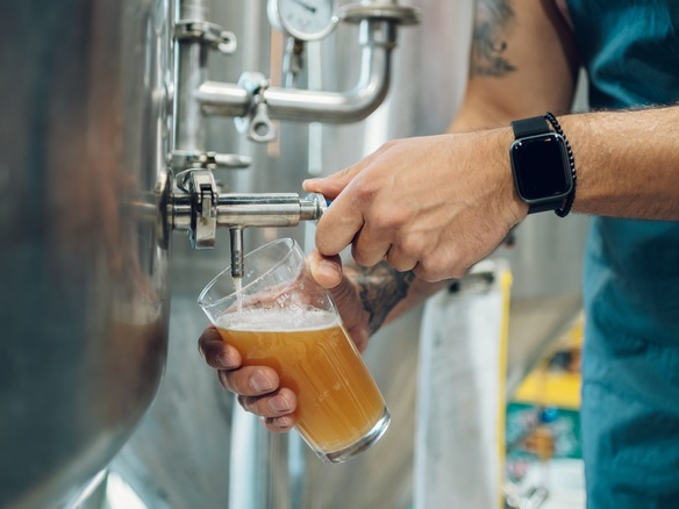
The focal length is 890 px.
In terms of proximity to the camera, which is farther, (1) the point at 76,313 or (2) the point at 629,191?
(2) the point at 629,191

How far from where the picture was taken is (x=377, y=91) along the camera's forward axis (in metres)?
1.08

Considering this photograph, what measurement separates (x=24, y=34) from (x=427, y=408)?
0.93 m

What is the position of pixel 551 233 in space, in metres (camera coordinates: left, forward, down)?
(-0.36, 1.52, -0.04)

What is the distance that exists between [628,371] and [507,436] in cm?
176

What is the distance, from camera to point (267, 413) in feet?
2.19

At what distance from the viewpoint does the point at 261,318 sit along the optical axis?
636 mm

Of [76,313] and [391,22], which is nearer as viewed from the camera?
[76,313]

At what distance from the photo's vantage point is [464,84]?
124 centimetres

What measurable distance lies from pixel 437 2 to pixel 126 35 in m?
0.81

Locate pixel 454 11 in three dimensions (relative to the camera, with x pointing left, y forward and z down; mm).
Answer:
(-158, 1231, -336)

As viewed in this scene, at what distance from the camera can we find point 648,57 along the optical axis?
0.82 meters

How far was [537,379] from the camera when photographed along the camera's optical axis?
2778mm

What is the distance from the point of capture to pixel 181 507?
3.84ft

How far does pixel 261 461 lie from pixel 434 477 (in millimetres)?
282

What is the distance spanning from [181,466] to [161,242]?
66cm

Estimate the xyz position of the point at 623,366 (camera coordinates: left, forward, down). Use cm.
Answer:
(-28, 87, 11)

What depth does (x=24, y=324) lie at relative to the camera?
0.43 m

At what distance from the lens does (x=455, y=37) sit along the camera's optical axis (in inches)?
48.5

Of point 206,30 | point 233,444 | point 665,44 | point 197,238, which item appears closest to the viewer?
point 197,238

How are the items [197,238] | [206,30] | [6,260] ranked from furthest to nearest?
[206,30]
[197,238]
[6,260]

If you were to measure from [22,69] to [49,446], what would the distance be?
0.19 m
